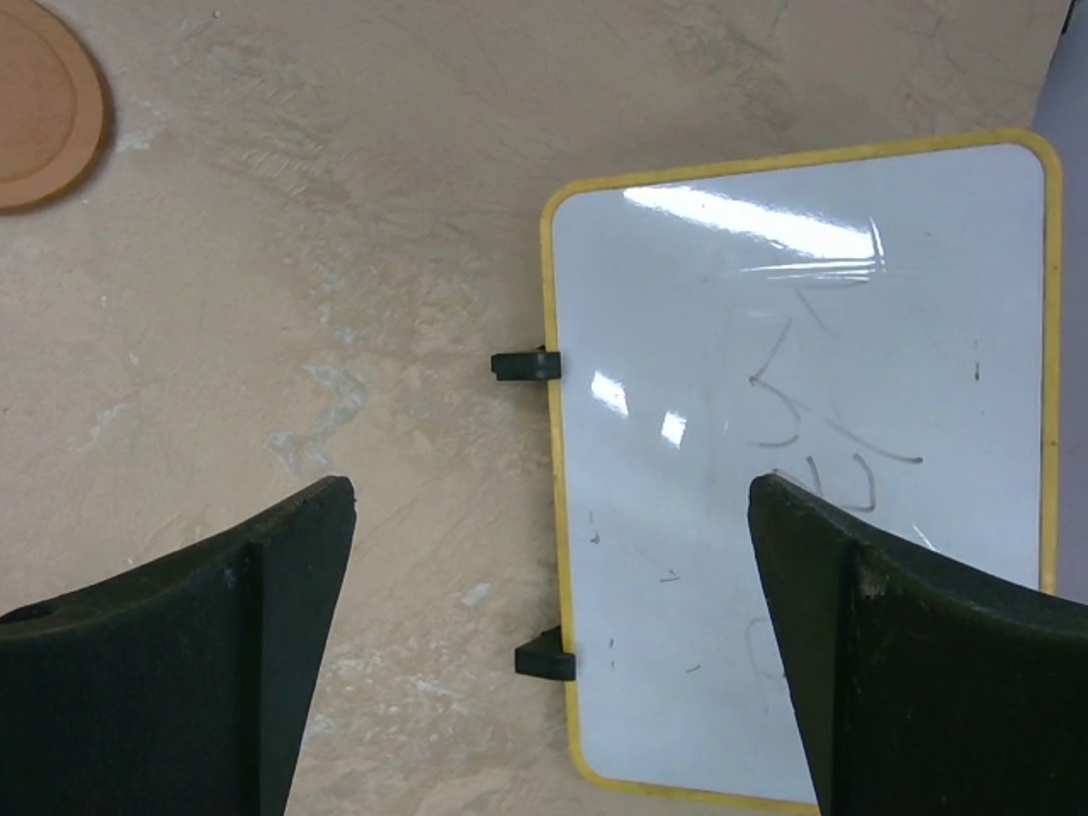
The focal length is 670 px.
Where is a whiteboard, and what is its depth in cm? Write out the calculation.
Position in the image: (825, 318)
Opposite edges: (557, 485), (1048, 459)
Apparent size = √((1048 - 557)² + (485 - 459)²) = 492 px
Real size ≈ 20.7 cm
Distance from the camera = focal length × real size / apparent size = 670 × 20.7 / 492 = 28.2 cm
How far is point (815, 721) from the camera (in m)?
0.113
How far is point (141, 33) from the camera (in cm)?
28.4
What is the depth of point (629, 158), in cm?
35.5
